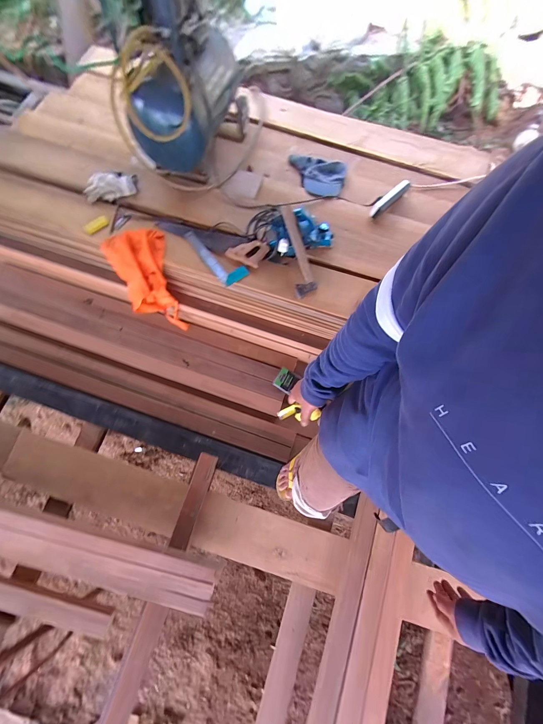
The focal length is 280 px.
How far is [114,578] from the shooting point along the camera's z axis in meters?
0.939

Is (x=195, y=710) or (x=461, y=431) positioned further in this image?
(x=195, y=710)

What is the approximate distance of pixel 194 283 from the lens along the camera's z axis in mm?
1211

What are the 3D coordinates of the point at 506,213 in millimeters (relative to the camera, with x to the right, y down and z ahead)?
(133, -84, 159)

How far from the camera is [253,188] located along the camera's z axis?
1295mm

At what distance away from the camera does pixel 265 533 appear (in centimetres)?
106.5

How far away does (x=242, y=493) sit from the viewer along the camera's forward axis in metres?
1.920

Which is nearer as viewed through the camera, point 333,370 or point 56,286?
point 333,370

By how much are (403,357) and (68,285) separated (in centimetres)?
170.9

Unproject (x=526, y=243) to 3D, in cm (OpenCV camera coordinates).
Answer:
(14.1, -6.5, 15.5)

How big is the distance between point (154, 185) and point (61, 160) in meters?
0.542

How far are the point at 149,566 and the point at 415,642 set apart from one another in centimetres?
190.7

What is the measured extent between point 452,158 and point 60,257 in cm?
196.1

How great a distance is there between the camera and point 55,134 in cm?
144.0

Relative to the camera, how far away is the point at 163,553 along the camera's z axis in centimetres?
96.5

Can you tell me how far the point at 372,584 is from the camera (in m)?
1.040

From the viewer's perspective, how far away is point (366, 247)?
116.6cm

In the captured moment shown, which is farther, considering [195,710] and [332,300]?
[195,710]

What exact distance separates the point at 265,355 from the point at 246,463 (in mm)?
491

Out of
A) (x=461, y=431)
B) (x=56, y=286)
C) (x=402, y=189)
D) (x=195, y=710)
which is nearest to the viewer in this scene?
(x=461, y=431)

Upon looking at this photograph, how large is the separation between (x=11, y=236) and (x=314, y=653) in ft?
9.480

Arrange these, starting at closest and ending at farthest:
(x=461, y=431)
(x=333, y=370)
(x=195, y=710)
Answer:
(x=461, y=431), (x=333, y=370), (x=195, y=710)

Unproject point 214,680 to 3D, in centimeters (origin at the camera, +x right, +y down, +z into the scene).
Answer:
(-34.5, 192.4, 170.0)
